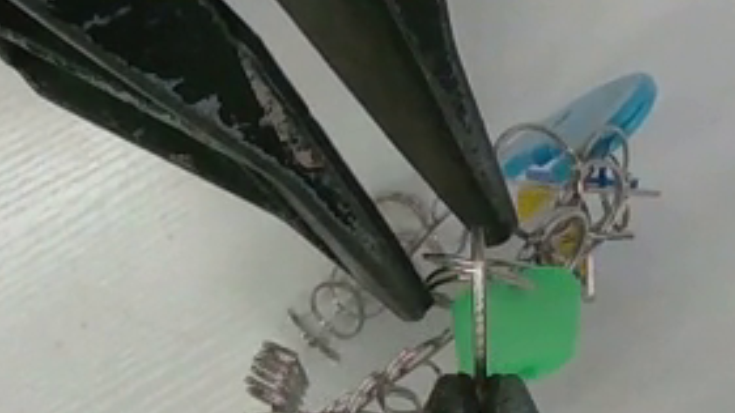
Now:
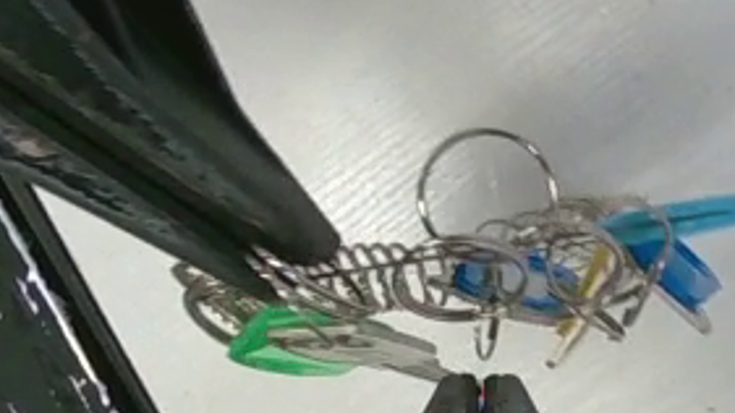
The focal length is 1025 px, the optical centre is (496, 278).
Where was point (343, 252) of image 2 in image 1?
moved
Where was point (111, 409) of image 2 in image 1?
out of view
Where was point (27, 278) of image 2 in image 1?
out of view
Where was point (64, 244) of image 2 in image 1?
out of view
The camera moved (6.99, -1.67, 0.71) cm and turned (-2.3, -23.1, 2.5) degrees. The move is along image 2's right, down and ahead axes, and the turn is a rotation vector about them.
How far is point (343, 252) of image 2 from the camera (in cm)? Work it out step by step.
In image 1: it moved, so can't triangulate
Depth ≈ 15.7 cm
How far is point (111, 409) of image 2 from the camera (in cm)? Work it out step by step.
In image 1: out of view, so can't triangulate
Depth ≈ 37.6 cm
